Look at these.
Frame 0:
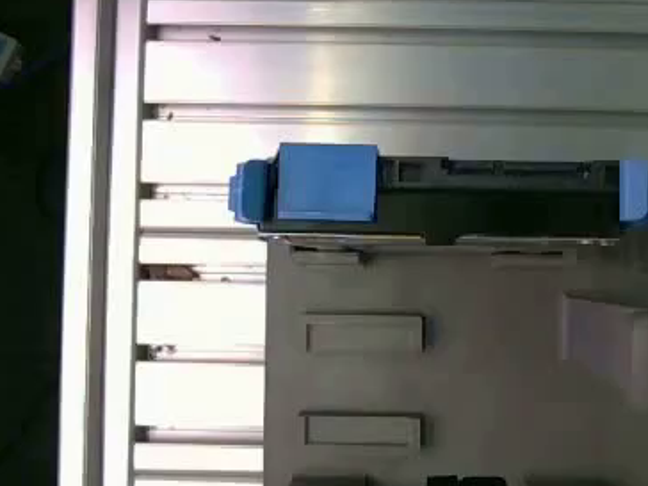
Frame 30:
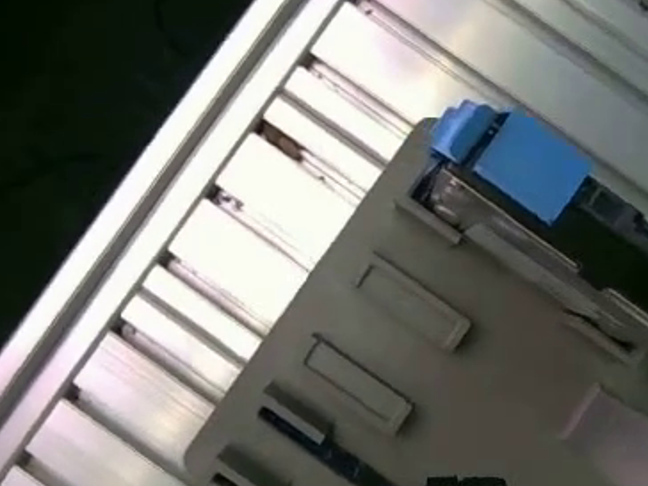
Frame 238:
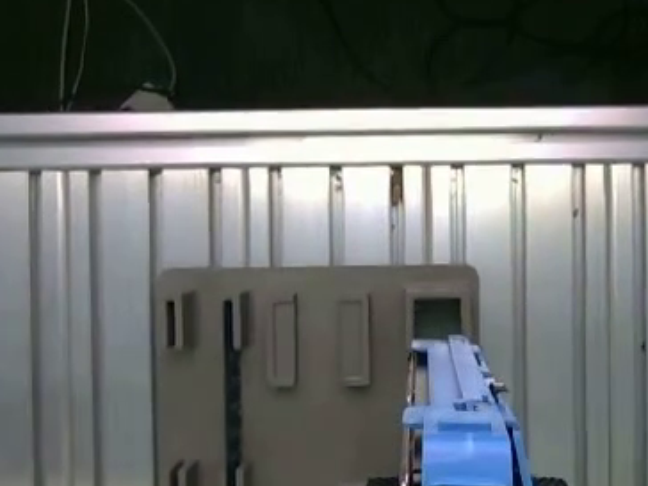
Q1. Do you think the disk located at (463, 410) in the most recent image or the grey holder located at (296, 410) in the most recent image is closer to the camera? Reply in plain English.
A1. I'd say the disk.

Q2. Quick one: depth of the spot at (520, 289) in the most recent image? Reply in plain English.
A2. Roughly 454 millimeters.

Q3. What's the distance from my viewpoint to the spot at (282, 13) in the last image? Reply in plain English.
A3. The spot at (282, 13) in the last image sits about 1307 millimeters away.

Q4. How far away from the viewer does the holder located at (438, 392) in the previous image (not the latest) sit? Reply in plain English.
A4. It's about 329 millimeters away.

